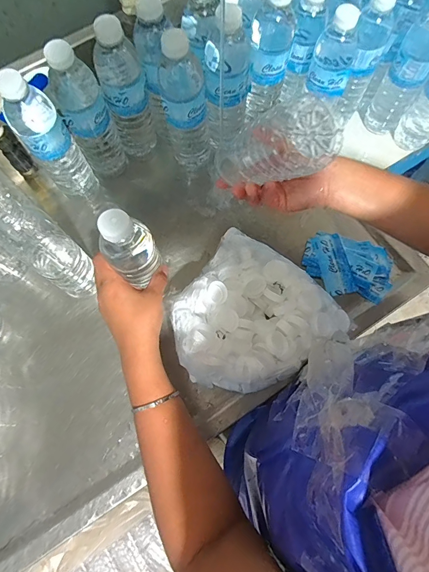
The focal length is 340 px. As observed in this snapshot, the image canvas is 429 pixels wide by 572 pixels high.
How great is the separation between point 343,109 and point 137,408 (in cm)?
61.5

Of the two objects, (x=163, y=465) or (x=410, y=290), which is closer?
(x=163, y=465)

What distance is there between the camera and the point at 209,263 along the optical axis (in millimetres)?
500

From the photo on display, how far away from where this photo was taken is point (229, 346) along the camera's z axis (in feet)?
1.41

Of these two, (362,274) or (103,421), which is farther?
(362,274)

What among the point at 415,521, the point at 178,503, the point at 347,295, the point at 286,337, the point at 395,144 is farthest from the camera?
the point at 395,144

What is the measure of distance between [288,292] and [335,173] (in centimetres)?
16.0

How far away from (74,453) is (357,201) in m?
0.49

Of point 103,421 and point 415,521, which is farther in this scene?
point 103,421

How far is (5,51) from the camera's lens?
578 mm

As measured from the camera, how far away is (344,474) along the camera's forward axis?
0.607ft

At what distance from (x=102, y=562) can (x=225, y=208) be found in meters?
0.87

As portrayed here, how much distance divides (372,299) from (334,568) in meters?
0.40

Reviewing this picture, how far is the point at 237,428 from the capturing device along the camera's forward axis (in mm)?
590

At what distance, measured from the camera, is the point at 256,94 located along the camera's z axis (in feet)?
1.74

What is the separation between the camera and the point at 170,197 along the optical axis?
566 mm

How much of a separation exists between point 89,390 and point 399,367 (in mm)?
414

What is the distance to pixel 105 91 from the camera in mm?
465

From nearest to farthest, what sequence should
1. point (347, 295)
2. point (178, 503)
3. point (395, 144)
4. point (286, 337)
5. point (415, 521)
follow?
point (415, 521)
point (178, 503)
point (286, 337)
point (347, 295)
point (395, 144)

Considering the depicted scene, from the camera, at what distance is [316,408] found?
0.24 metres

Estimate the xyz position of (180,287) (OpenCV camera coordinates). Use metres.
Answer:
(-0.053, 0.004, 0.530)

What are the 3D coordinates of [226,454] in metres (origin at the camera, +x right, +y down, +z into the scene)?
(0.023, 0.311, 0.604)

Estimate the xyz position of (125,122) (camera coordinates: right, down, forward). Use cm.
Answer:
(-13.1, -24.0, 51.0)
